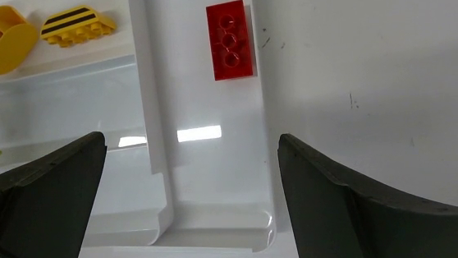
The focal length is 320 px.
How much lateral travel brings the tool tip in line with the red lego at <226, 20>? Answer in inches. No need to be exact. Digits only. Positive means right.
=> +1
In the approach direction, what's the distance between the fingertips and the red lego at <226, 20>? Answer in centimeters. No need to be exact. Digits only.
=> 14
